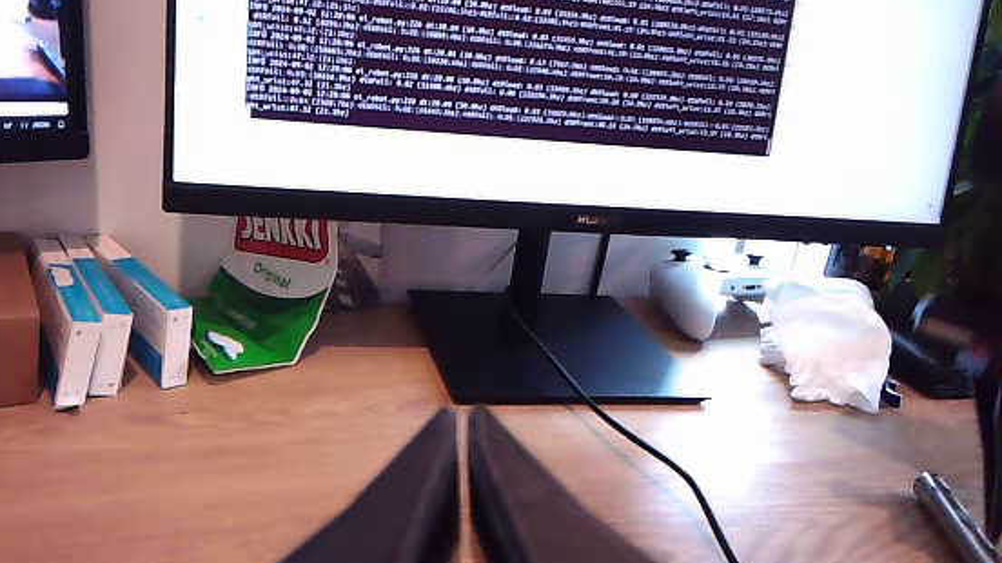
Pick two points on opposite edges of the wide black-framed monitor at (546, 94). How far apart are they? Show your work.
True size ≈ 54.4 cm
Edge pixels: (167, 94), (964, 94)
Size in pixels = 964 − 167 = 797 px
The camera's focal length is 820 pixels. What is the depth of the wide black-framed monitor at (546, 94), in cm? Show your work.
Depth = focal length × true size ÷ size in pixels = 820 × 54.4 ÷ 797 = 56.0 cm
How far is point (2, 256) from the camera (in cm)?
52.9
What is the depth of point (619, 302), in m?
0.741
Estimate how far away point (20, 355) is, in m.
0.456
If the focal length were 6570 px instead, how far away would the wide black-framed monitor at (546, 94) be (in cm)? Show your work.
Depth = focal length × true size ÷ size in pixels = 6570 × 54.4 ÷ 797 = 448.4 cm
